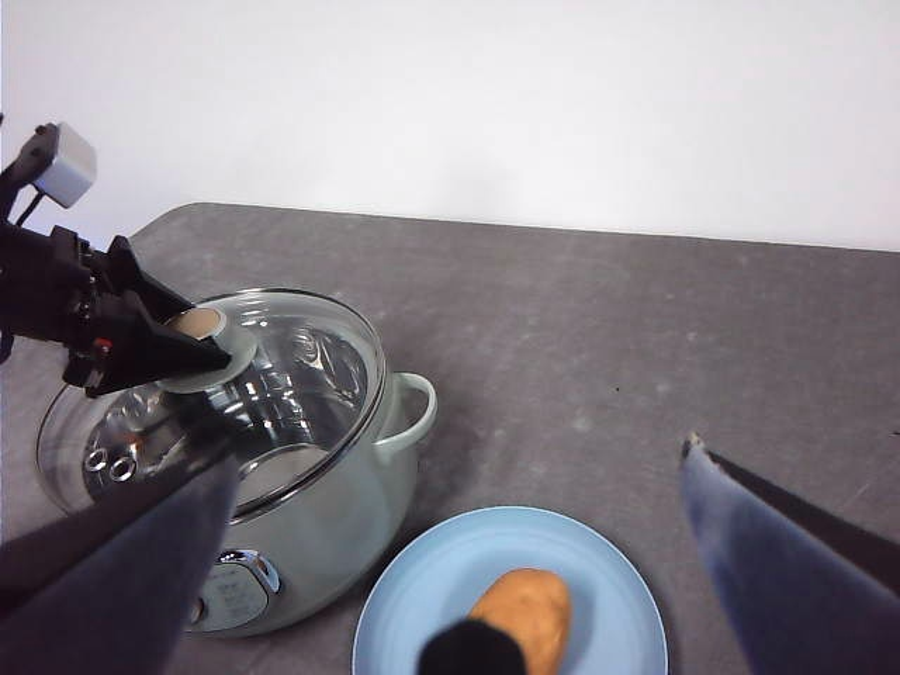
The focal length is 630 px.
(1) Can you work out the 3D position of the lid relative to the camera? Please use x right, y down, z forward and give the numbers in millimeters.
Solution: (-142, 63, 553)
